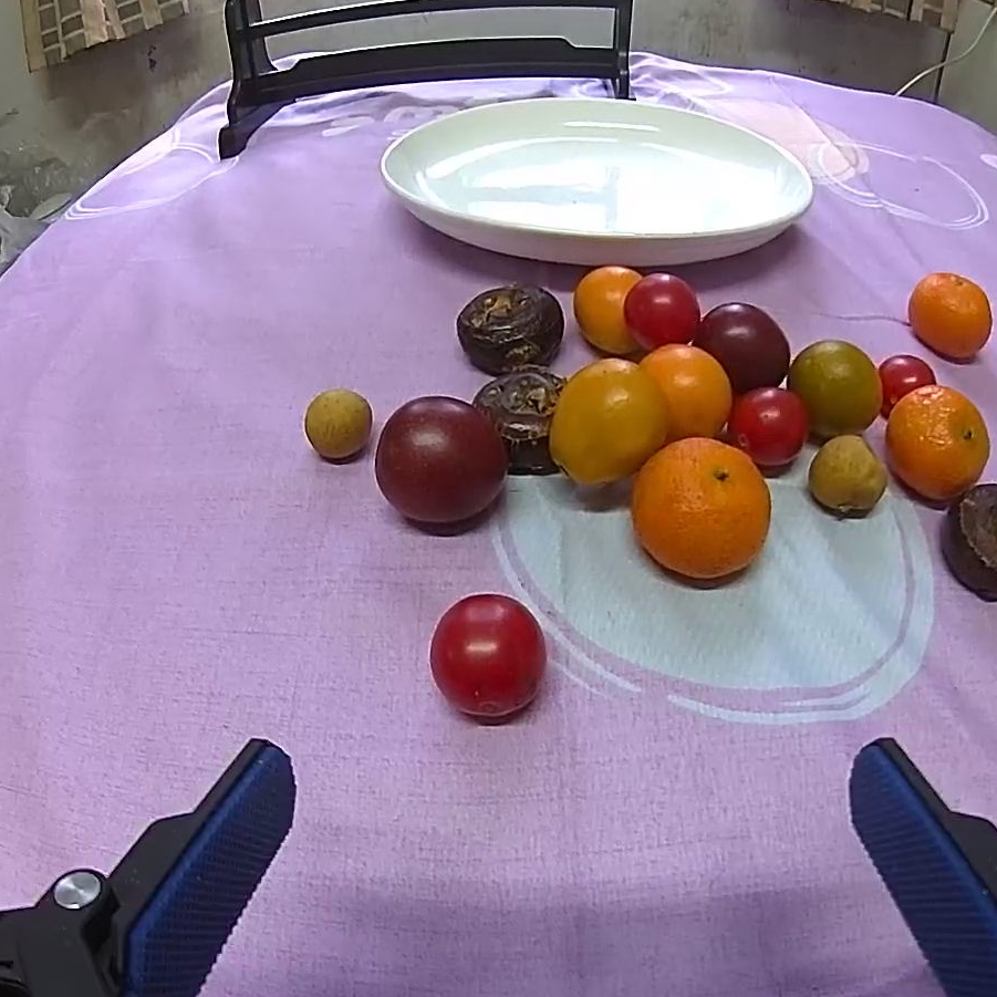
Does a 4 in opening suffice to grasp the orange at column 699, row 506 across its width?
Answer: Yes
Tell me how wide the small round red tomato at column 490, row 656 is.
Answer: 1.2 in
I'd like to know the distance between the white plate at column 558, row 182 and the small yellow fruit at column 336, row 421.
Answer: 10.0 in
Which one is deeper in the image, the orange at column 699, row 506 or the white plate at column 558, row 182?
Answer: The white plate
